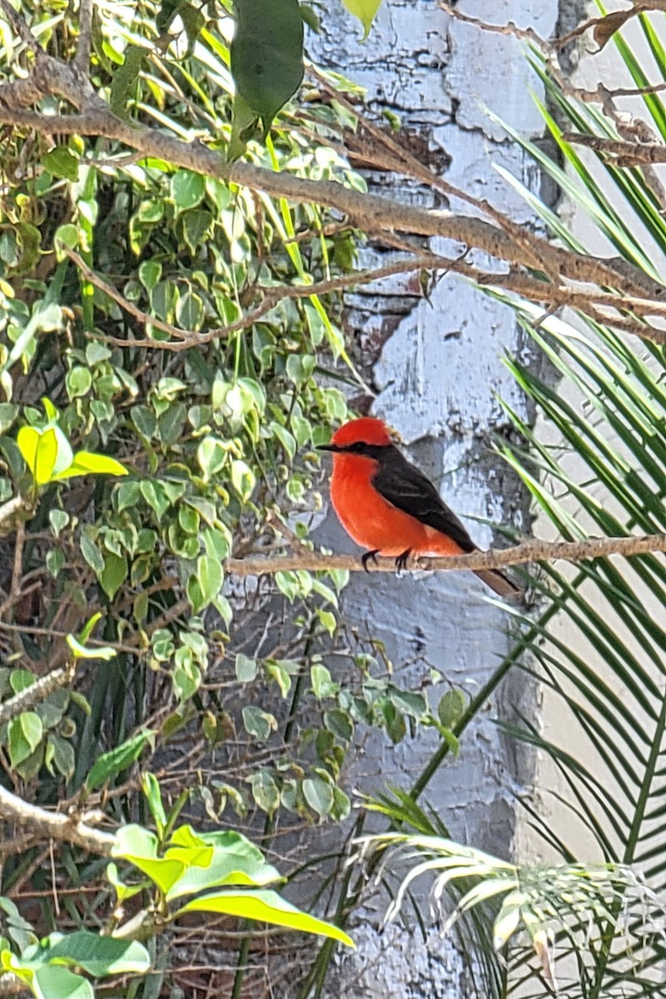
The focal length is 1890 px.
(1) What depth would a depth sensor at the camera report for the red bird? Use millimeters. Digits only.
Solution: 991
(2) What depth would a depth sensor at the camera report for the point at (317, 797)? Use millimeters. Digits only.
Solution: 875
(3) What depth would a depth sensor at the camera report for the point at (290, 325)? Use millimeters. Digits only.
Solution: 895
